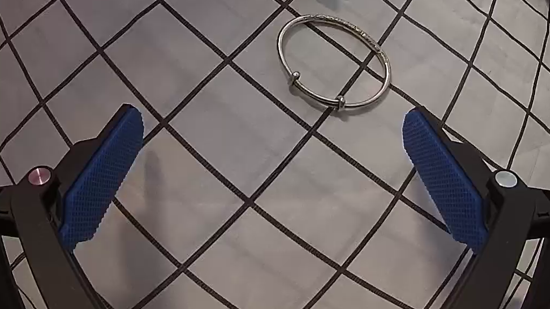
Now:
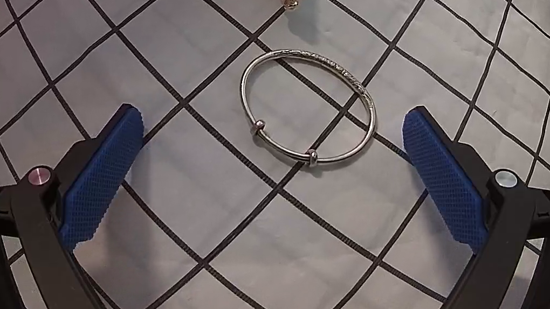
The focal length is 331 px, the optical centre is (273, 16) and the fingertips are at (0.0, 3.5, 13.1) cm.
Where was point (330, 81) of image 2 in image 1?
[351, 41]
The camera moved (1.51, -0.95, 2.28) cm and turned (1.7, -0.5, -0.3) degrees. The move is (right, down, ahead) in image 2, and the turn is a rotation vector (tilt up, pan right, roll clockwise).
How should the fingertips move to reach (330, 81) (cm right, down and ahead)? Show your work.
In image 1: (351, 41)
Lens distortion: small
With the camera's turn undone = (351, 41) rotated by (-1.7, 0.5, 0.3) degrees = (354, 51)
Shift in y = 51 - 81 = -30 px
Pixels from centre = 51 - 16 = 35 px
Depth = (focal length · move down - pixels from centre · move ahead) / shift = (331 · (-0.95) - 35 · 2.28) / (-30) = (-314.45 - 79.8) / (-30) = -394.25 / (-30) = 13.1 cm
Right of the camera = (x - centre x) · depth / focal length = (330 - 273) · 13.1 / 331 = 2.3 cm
Down from the camera = (y - centre y) · depth / focal length = (81 - 16) · 13.1 / 331 = 2.6 cm
From the fingertips = (right, down, depth) - fingertips = (2.3, 2.6, 13.1) - (0.0, 3.5, 13.1) = (2.3, -0.9, 0.0) cm
Would closing now pinch that exact spot? maybe
